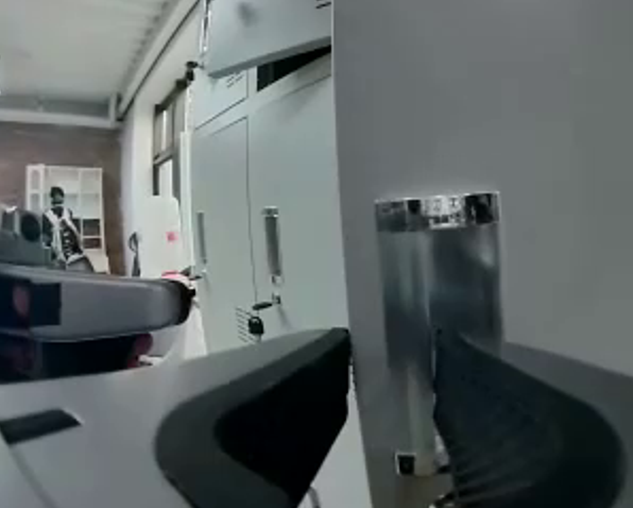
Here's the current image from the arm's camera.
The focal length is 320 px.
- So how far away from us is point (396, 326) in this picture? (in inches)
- Approx. 4.3 inches.
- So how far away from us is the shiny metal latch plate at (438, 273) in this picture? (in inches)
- Approx. 4.1 inches.
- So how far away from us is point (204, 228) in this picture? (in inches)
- Approx. 26.8 inches.
